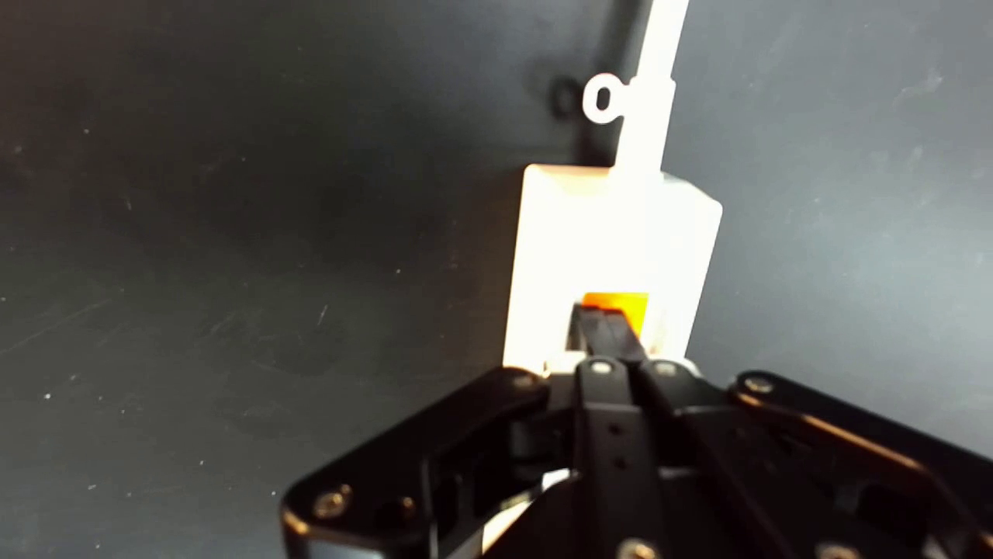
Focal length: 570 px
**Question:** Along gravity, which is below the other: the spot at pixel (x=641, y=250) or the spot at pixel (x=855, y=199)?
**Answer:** the spot at pixel (x=855, y=199)

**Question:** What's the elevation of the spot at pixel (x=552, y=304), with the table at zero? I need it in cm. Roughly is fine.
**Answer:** about 3 centimetres

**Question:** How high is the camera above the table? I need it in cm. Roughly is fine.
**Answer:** about 18 centimetres

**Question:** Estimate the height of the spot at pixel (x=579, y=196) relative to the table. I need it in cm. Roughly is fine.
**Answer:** about 3 centimetres

